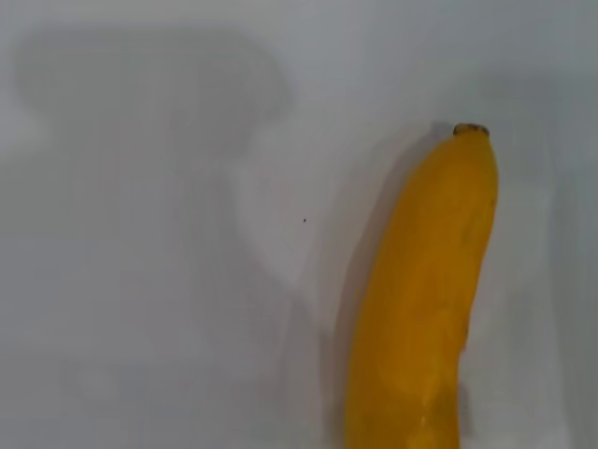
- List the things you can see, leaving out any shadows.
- A banana, a plain pale surface
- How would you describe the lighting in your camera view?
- Dim, with soft shadows
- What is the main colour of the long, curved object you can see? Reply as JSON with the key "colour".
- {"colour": "yellow"}
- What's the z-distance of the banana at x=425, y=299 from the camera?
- Maybe 8.7 inches.
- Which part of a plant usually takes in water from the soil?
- The roots
